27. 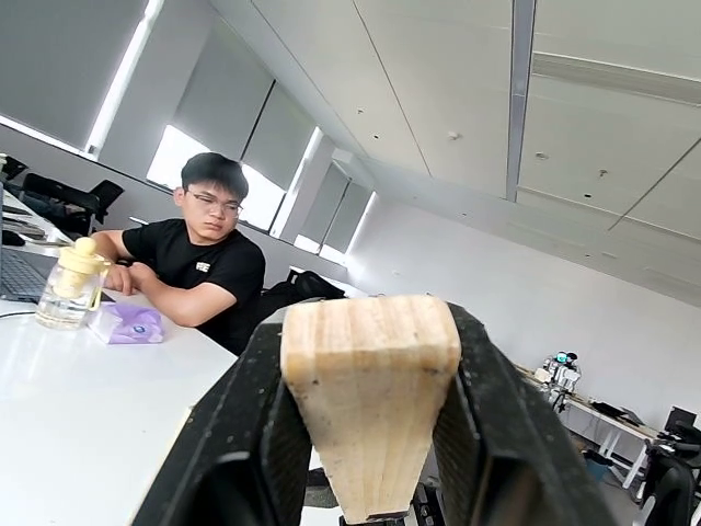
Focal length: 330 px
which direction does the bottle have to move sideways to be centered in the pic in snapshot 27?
Right
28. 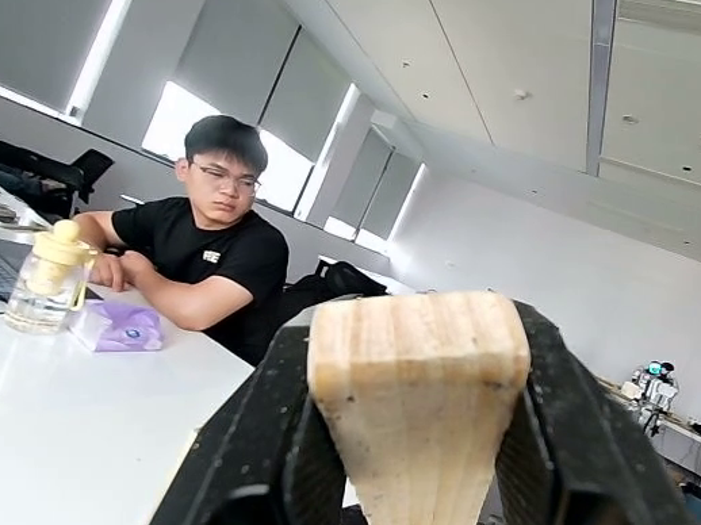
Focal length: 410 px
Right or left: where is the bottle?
Left
